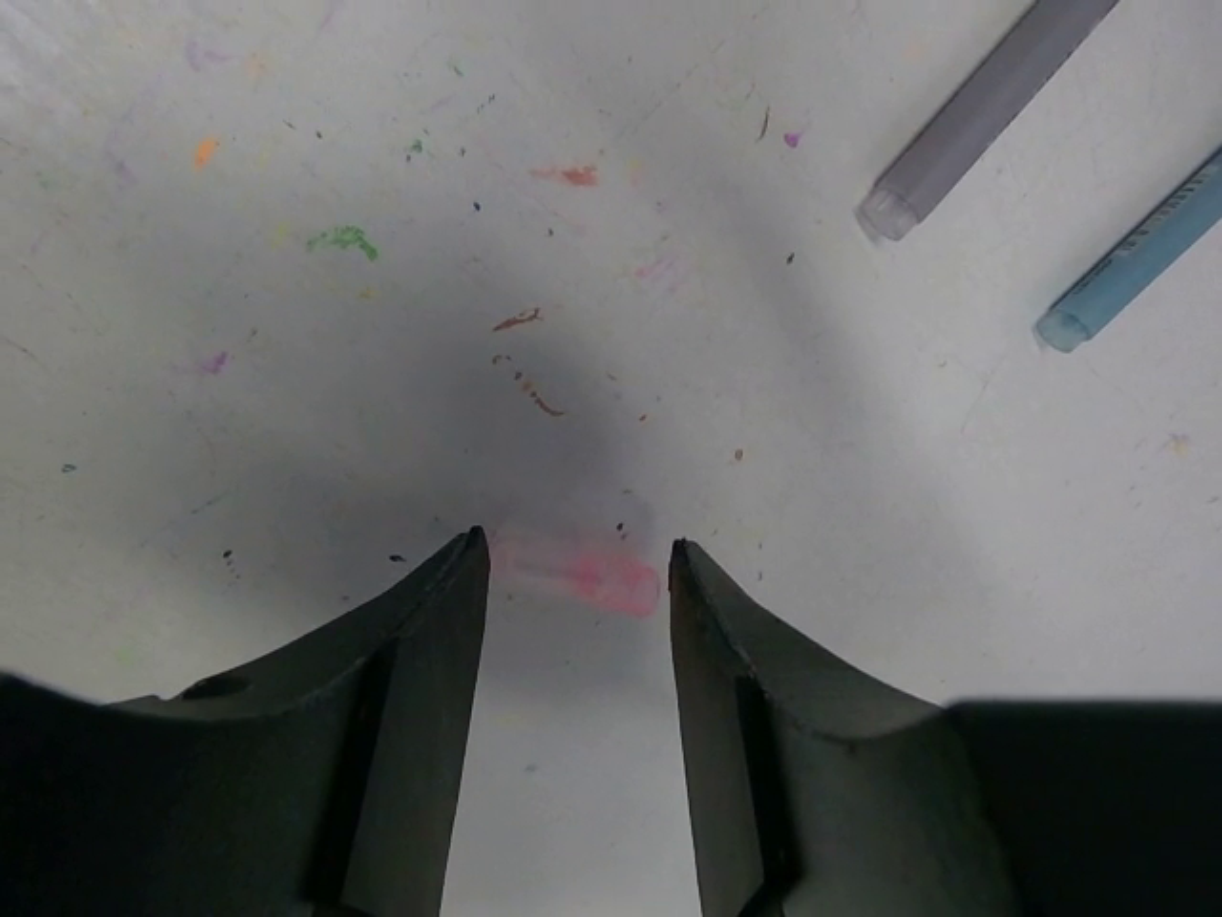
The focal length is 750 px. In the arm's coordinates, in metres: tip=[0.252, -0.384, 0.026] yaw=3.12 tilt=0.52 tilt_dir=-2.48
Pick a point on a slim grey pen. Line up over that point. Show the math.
Slim grey pen: at (984, 119)
Going straight down, the gripper lands at: (554, 513)
Offset right in the image ≈ 0.088 m
Offset up in the image ≈ 0.075 m
Image right, in the arm's axes = (cos(yaw), sin(yaw)) = (cos(3.12), sin(3.12)) = (-1.000, 0.022)
Image up, in the arm's axes = (-sin(yaw), cos(yaw)) = (-0.022, -1.000)
Move = offset right · image right + offset up · image up = 0.088 · (-1.000, 0.022) + 0.075 · (-0.022, -1.000) = (-0.090, -0.073) m
New position = tip + move = (0.252, -0.384) + (-0.090, -0.073) = (0.162, -0.457) m
Length of the move = √((-0.090)² + (-0.073)²) = 0.116 m
Lined up before the move (within 0.02 m)? 0.116 ≥ 0.02, so no
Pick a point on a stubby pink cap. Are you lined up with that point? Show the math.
Stubby pink cap: at (577, 575)
Going straight down, the gripper lands at: (554, 513)
Offset right in the image ≈ 0.005 m
Offset up in the image ≈ -0.019 m
Image right, in the arm's axes = (cos(yaw), sin(yaw)) = (cos(3.12), sin(3.12)) = (-1.000, 0.022)
Image up, in the arm's axes = (-sin(yaw), cos(yaw)) = (-0.022, -1.000)
Move = offset right · image right + offset up · image up = 0.005 · (-1.000, 0.022) + (-0.019) · (-0.022, -1.000) = (-0.005, 0.019) m
New position = tip + move = (0.252, -0.384) + (-0.005, 0.019) = (0.247, -0.365) m
Length of the move = √((-0.005)² + 0.019²) = 0.01965 m
Lined up (within 0.02 m)? 0.01965 < 0.02, so yes
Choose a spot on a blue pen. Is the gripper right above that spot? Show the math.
Blue pen: at (1137, 258)
Going straight down, the gripper lands at: (554, 513)
Offset right in the image ≈ 0.144 m
Offset up in the image ≈ 0.042 m
Image right, in the arm's axes = (cos(yaw), sin(yaw)) = (cos(3.12), sin(3.12)) = (-1.000, 0.022)
Image up, in the arm's axes = (-sin(yaw), cos(yaw)) = (-0.022, -1.000)
Move = offset right · image right + offset up · image up = 0.144 · (-1.000, 0.022) + 0.042 · (-0.022, -1.000) = (-0.145, -0.039) m
New position = tip + move = (0.252, -0.384) + (-0.145, -0.039) = (0.107, -0.423) m
Length of the move = √((-0.145)² + (-0.039)²) = 0.150 m
Lined up (within 0.02 m)? 0.150 ≥ 0.02, so no
